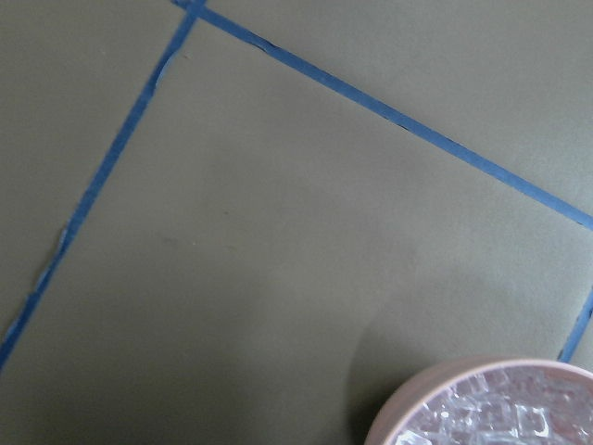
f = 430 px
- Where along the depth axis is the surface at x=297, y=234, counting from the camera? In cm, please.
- Maybe 34.4cm.
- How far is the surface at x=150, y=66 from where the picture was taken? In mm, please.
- Somewhere near 335mm.
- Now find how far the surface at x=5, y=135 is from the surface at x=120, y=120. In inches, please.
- Roughly 3.5in.
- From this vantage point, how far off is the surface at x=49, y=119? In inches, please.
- Somewhere near 13.0in.
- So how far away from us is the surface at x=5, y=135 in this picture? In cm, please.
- That's 32.9cm.
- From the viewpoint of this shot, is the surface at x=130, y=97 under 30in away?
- yep
